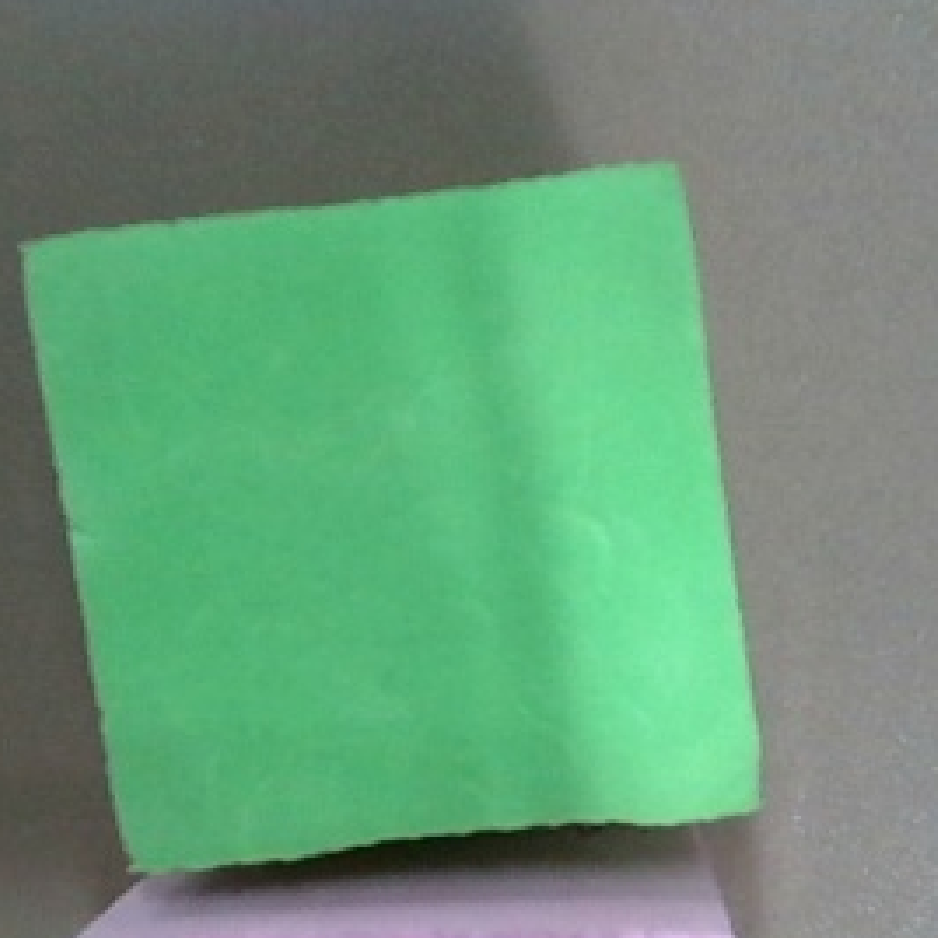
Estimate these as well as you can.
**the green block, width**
5.8cm

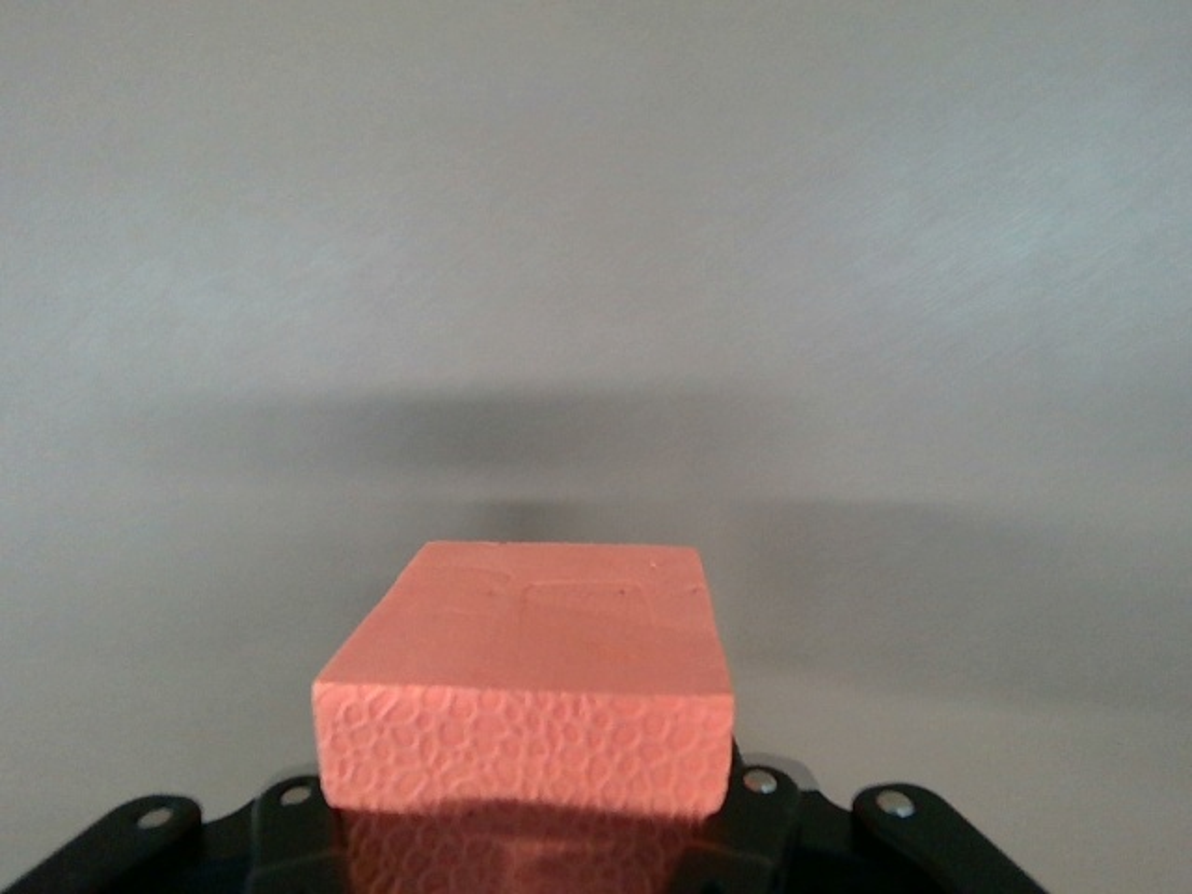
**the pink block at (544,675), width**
5.7cm

